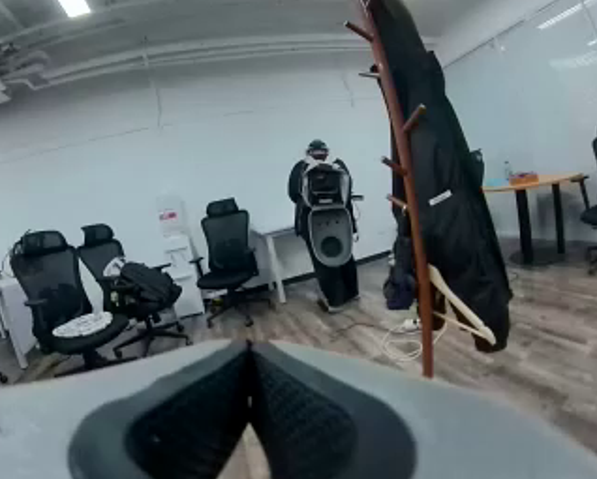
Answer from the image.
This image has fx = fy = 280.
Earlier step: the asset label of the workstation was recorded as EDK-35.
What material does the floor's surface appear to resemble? Wood planks
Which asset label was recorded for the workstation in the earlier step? EDK-35
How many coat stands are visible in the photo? One coat stand
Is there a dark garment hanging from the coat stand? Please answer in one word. Yes
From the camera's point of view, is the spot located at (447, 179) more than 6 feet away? No
